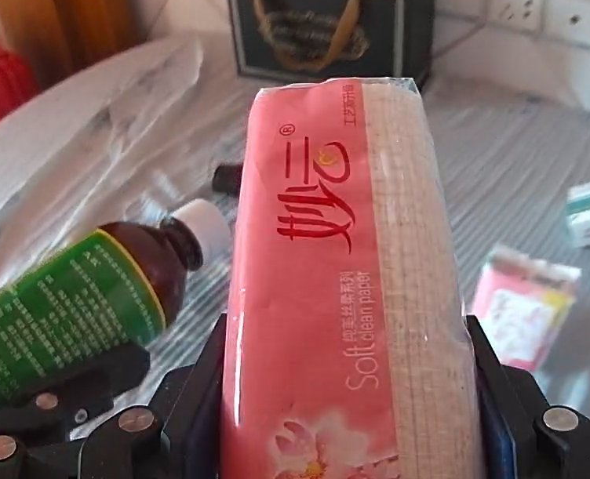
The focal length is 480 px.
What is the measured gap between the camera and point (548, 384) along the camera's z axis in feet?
1.063

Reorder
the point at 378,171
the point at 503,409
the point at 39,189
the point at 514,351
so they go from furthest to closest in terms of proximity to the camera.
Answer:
the point at 39,189, the point at 514,351, the point at 378,171, the point at 503,409

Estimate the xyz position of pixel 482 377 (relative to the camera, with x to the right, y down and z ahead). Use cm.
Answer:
(3.7, 2.8, 9.0)

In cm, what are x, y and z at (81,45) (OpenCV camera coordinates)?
(-45.4, -38.6, 88.3)

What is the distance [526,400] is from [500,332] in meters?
0.256

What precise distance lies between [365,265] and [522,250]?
1.239 feet

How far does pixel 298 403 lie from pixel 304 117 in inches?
2.77

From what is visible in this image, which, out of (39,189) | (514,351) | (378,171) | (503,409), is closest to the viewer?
(503,409)

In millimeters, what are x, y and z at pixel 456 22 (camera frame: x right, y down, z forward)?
(219, -300, 598)

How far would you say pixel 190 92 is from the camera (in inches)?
26.12

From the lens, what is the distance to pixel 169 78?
0.692 meters

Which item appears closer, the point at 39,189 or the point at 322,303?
the point at 322,303

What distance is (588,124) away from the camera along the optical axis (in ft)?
1.785

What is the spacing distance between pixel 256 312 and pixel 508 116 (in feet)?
1.883

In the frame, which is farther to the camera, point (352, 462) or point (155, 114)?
point (155, 114)

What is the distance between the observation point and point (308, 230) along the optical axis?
105 millimetres

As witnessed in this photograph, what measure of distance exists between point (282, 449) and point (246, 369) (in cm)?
1.7

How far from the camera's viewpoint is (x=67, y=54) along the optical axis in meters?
0.855

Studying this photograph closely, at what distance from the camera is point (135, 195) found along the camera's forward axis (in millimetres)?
513

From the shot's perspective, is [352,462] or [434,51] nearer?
[352,462]

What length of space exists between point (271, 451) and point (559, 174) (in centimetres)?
51.3

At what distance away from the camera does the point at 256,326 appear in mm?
96

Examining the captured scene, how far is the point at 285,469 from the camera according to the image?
8.1cm
